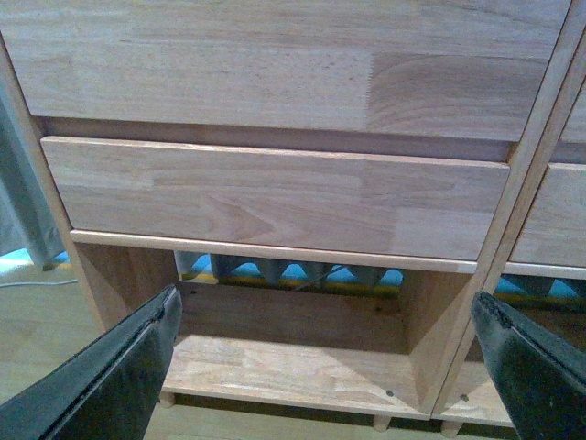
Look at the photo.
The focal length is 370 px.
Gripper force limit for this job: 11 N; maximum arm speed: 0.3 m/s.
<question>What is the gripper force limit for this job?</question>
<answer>11 N</answer>
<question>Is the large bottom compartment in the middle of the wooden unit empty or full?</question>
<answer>Empty</answer>
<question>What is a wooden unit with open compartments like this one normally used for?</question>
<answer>It is normally used for storing or displaying things.</answer>
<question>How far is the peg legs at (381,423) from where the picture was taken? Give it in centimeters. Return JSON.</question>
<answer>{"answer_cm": 71.5}</answer>
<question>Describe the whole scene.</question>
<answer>A light wooden furniture unit with wide panels and open lower compartments stands on a pale floor. Behind it there is grey-blue fabric with some bright blue and yellow showing low down. Two dark gripper fingers reach in from the lower left and lower right.</answer>
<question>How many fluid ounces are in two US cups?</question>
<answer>16 fluid ounces</answer>
